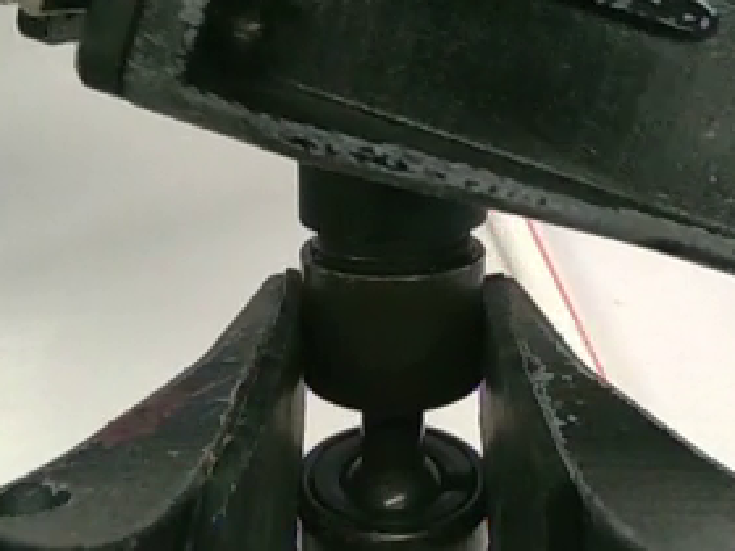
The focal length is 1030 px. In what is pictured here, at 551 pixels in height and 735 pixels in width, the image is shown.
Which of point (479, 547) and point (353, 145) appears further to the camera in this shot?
point (479, 547)

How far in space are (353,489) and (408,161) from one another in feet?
0.171

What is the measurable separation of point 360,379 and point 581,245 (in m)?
0.466

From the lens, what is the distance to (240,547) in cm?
7.9

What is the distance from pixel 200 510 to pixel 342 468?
0.065 m

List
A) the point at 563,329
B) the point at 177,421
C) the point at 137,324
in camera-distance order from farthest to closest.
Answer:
1. the point at 563,329
2. the point at 137,324
3. the point at 177,421

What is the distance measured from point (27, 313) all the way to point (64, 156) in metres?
0.086

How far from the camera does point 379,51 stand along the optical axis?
0.326ft

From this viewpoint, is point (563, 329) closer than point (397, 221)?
No

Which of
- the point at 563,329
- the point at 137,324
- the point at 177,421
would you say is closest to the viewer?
the point at 177,421

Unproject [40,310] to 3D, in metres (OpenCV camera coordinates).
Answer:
(-0.151, 0.015, 0.491)

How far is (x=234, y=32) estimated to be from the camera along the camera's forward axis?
0.095 metres

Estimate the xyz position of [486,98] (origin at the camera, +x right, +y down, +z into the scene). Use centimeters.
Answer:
(1.2, -1.8, 10.1)

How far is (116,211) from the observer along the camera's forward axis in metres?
0.520

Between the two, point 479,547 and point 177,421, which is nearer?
point 177,421

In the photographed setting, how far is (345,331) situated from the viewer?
0.419ft

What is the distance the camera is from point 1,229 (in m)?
0.501

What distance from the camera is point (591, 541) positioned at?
6.4 centimetres

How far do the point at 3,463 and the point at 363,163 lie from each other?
40.4 cm

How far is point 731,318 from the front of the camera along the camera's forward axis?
0.582 metres

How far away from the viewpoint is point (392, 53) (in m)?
0.099

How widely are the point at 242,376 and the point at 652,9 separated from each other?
54 mm

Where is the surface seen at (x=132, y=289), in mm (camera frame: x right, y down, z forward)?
(-112, 6, 505)
